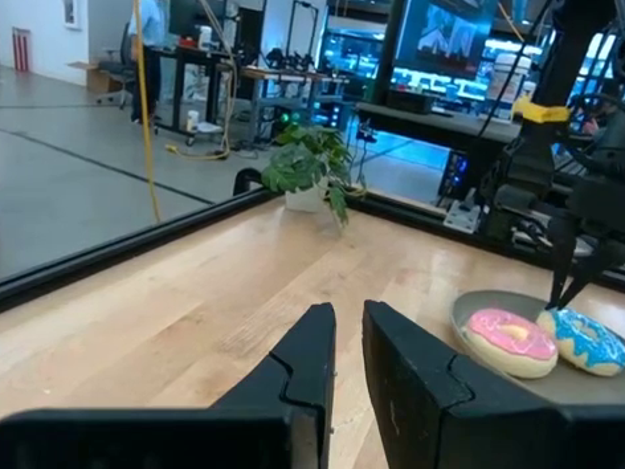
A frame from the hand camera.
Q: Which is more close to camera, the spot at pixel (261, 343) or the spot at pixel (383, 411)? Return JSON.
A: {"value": "spot at pixel (383, 411)"}
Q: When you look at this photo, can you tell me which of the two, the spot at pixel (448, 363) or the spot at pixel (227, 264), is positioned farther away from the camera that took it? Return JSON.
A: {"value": "spot at pixel (227, 264)"}
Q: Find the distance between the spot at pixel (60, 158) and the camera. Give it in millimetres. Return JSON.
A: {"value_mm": 2982}
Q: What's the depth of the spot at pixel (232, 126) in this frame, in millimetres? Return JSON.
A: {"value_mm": 3767}
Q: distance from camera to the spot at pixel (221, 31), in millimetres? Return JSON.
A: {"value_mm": 3399}
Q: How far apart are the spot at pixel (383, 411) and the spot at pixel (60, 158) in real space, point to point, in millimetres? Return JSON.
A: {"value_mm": 3456}
